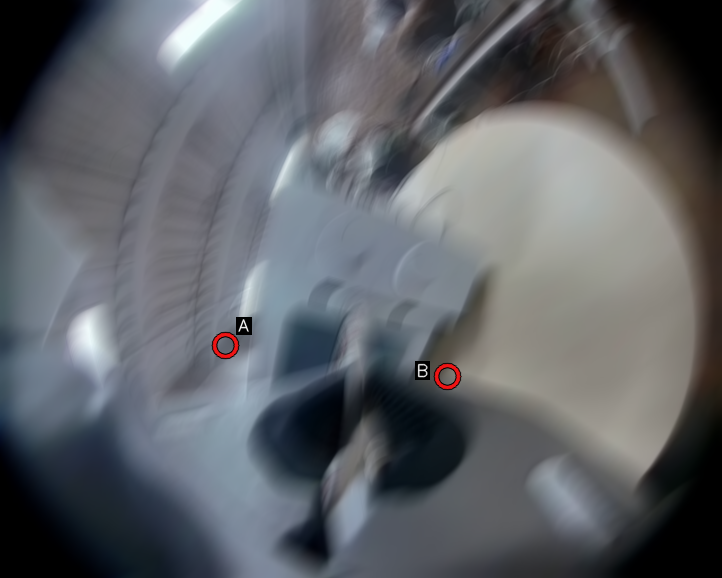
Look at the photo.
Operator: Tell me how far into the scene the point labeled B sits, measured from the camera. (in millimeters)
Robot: 210 millimetres
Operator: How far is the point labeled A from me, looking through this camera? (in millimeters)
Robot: 2930 millimetres
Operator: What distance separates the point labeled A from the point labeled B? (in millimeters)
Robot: 4249 millimetres
